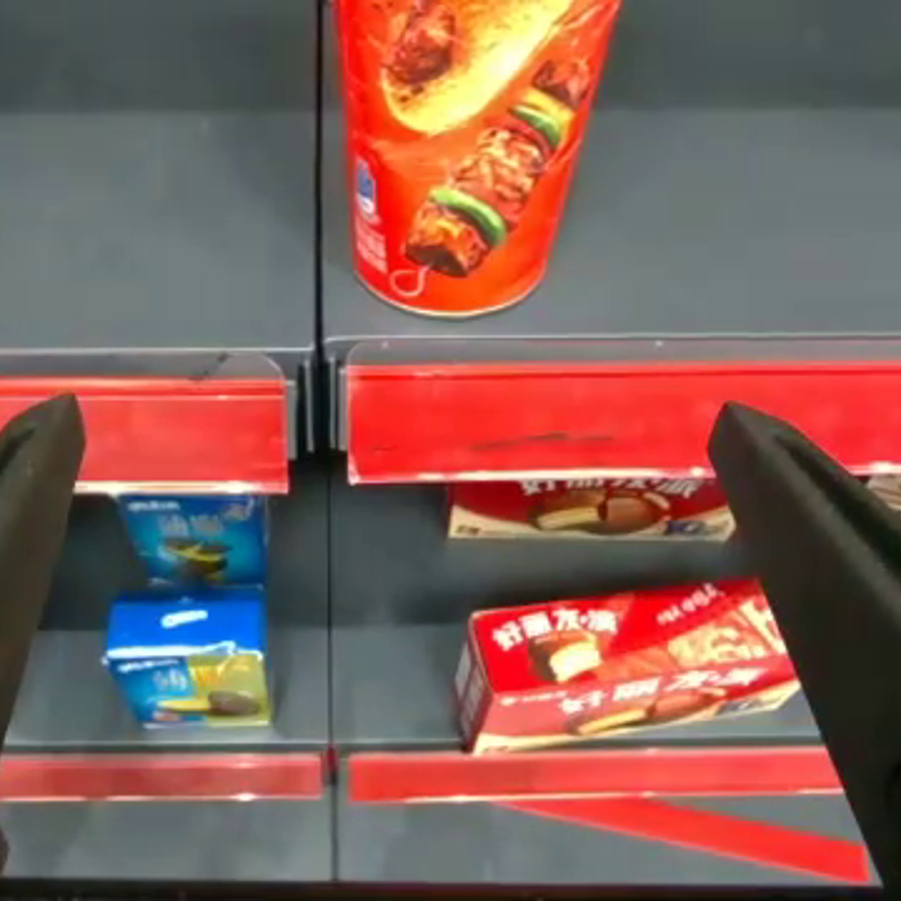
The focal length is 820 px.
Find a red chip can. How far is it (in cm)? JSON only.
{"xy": [461, 138], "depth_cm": 21.7}
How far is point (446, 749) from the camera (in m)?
0.56
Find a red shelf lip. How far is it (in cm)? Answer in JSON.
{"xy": [624, 419], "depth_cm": 25.6}
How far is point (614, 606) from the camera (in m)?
0.51
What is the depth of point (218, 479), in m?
0.27
